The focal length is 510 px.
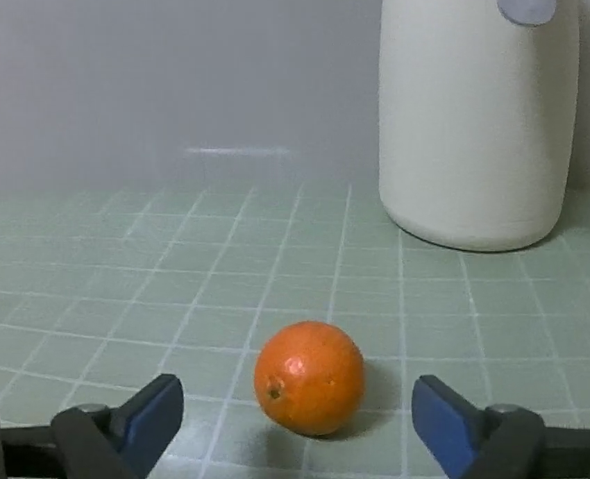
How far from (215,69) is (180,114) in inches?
2.11

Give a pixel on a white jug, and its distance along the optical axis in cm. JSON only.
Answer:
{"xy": [479, 69], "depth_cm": 25.2}

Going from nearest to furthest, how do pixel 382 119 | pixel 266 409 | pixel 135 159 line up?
pixel 266 409 → pixel 382 119 → pixel 135 159

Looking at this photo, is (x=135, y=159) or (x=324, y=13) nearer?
(x=324, y=13)

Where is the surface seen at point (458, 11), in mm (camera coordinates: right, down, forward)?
(85, -121, 244)

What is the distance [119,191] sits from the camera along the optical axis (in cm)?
43.2

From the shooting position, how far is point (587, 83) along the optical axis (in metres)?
0.362

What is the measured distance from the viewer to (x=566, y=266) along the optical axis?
11.29 inches

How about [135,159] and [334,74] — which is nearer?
[334,74]

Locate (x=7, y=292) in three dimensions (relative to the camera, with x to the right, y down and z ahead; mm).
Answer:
(-184, 32, 294)

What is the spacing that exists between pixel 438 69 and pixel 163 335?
203 mm

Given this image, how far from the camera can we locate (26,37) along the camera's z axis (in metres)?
0.433

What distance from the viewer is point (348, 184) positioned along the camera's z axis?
417 millimetres

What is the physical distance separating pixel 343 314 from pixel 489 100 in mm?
139

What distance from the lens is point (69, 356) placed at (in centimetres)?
23.8

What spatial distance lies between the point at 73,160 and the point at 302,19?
0.265 meters

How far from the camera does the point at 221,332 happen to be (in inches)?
9.98

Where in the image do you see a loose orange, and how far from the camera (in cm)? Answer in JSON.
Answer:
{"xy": [309, 377], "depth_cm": 17.0}

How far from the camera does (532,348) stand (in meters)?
0.224
